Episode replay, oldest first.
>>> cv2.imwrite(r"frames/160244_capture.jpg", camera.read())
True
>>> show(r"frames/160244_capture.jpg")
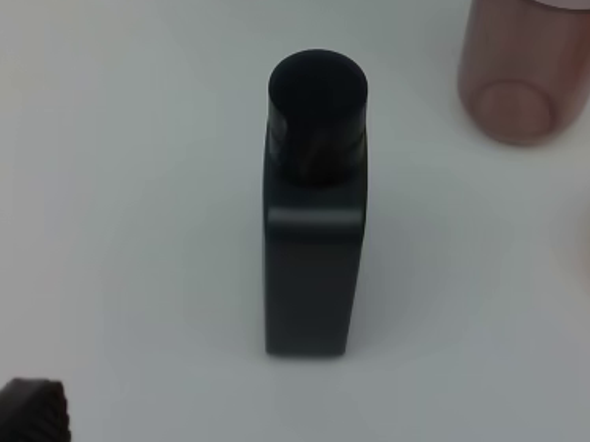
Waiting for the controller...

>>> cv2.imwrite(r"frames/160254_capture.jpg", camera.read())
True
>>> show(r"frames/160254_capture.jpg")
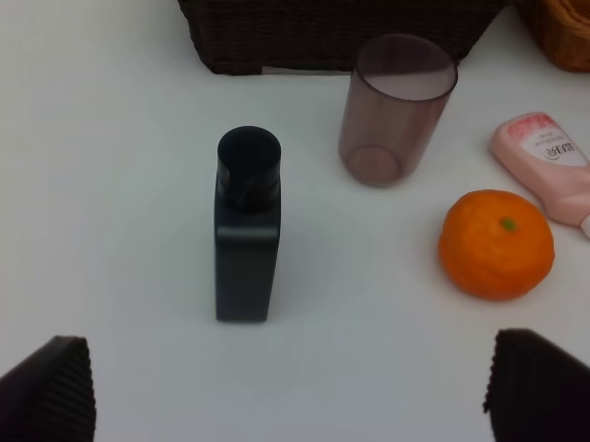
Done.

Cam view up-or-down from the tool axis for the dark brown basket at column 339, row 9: Up
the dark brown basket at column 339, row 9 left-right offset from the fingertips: 5.0 cm right
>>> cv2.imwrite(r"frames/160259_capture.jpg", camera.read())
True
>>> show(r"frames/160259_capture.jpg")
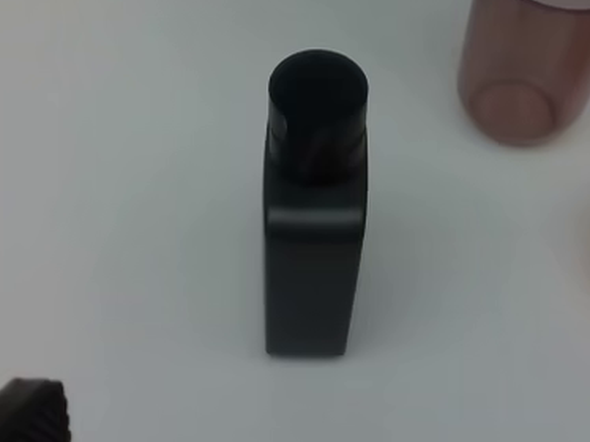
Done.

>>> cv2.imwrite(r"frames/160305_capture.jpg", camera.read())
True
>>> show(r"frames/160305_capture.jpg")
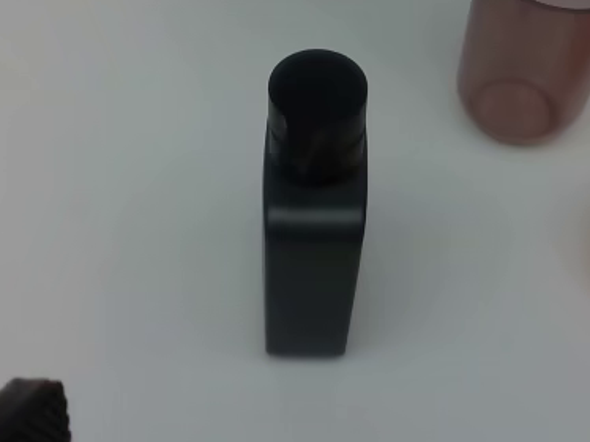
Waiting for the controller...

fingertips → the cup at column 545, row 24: 28.8 cm
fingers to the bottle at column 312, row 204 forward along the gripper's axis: 16.7 cm
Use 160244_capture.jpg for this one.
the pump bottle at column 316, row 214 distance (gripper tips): 17.4 cm
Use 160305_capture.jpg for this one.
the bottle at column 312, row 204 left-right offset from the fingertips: 1.6 cm left
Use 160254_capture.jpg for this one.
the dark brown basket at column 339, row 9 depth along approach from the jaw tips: 38.7 cm
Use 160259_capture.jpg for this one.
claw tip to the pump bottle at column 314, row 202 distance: 17.5 cm
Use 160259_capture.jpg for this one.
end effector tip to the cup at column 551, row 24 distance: 28.8 cm
